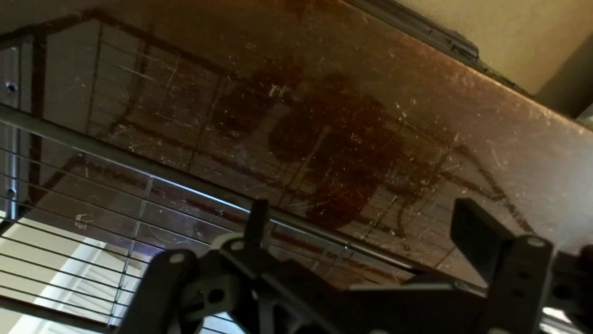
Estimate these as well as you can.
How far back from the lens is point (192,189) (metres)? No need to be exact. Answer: 0.31 metres
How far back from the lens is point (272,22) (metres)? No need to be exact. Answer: 0.37 metres
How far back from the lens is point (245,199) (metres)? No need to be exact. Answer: 0.32 metres
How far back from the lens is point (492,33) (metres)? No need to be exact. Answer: 1.24 metres
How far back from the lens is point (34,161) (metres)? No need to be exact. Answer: 0.50 metres
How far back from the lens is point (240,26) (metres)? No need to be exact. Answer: 0.38 metres
